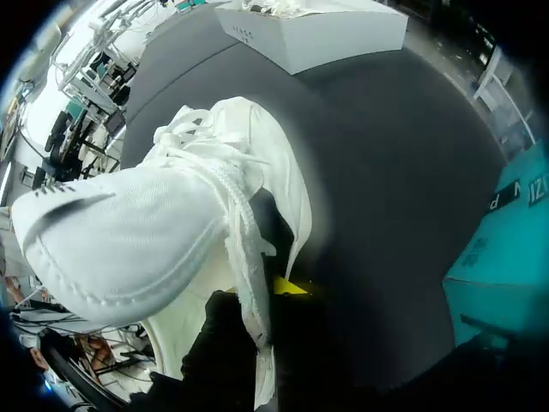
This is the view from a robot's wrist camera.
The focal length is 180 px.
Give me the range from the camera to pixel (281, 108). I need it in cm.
20.8 centimetres
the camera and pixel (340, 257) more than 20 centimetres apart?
no
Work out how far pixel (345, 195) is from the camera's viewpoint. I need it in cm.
16.7 centimetres
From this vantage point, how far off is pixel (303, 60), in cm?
19.8 centimetres
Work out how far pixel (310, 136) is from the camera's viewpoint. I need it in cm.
19.0 centimetres
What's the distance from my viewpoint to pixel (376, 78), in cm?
18.6 centimetres
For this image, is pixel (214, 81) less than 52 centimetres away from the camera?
yes
